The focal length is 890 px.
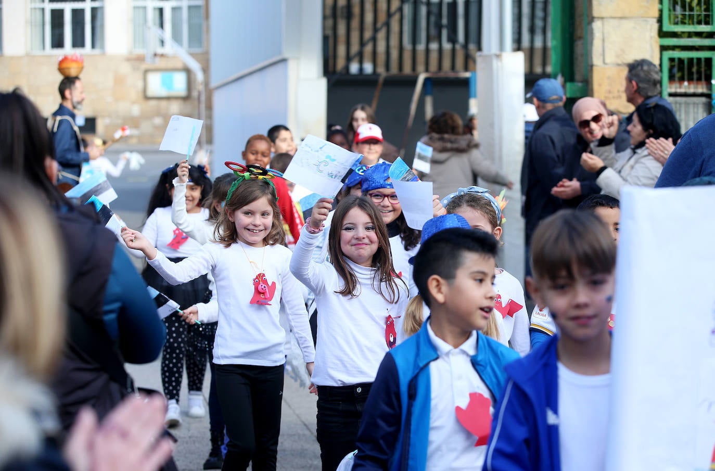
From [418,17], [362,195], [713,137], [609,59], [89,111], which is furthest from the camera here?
[89,111]

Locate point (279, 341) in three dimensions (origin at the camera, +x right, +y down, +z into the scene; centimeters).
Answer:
(-40, 54, 446)

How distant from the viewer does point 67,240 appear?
2.18 metres

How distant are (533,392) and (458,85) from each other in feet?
51.1

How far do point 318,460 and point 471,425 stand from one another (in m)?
2.64

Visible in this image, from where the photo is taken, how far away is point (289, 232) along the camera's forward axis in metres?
6.43

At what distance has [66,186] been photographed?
5.79 metres

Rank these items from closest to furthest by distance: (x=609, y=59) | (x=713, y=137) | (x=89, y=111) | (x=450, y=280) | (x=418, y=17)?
(x=450, y=280) → (x=713, y=137) → (x=609, y=59) → (x=418, y=17) → (x=89, y=111)

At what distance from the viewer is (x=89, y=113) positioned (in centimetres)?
3638

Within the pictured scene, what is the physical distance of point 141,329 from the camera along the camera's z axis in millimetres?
2426

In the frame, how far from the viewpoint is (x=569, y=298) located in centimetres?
223

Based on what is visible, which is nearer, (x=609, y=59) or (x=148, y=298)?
(x=148, y=298)

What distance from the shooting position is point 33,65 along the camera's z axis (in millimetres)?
36344

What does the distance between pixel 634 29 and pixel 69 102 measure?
523 centimetres

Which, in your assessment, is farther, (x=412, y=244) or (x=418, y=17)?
(x=418, y=17)

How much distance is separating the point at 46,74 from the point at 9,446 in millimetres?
37395

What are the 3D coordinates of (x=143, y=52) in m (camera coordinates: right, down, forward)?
(-8.91, -7.64, 36.91)

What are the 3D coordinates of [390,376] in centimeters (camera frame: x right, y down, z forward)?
(10, 45, 280)

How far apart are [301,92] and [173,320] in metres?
5.86

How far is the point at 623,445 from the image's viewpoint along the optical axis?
80.8 inches

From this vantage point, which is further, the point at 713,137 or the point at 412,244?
the point at 412,244

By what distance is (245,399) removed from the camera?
14.1ft

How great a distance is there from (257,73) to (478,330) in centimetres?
1124
